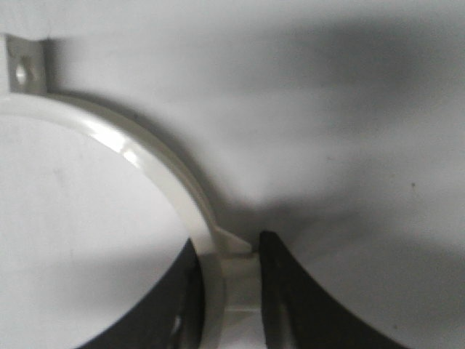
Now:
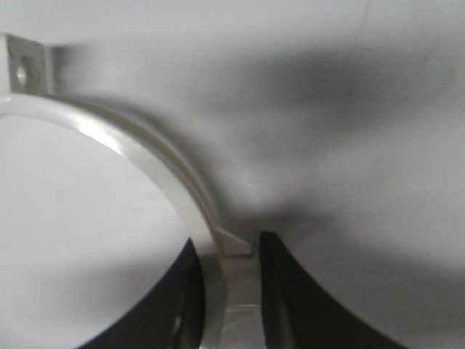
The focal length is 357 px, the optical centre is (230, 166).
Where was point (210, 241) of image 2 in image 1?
moved
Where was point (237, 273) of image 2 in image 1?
moved
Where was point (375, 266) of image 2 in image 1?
out of view
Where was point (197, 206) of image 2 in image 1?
moved
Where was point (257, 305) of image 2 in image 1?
on the gripper
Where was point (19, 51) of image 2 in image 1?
moved
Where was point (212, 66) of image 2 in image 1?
out of view
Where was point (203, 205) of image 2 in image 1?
moved
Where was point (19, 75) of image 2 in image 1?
moved
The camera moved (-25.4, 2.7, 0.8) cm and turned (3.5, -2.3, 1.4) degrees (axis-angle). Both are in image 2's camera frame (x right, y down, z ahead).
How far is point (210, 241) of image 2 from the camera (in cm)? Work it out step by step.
Match in image 1: it moved, so can't triangulate
Depth by eye ≈ 10.3 cm
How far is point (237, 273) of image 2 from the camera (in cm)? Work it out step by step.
Match in image 1: it moved, so can't triangulate
Depth by eye ≈ 11.5 cm
